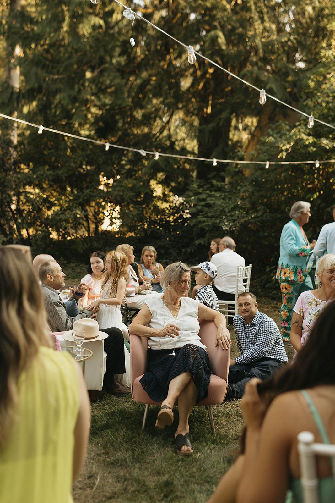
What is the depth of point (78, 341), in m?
2.80
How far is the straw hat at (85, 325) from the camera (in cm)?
316.4
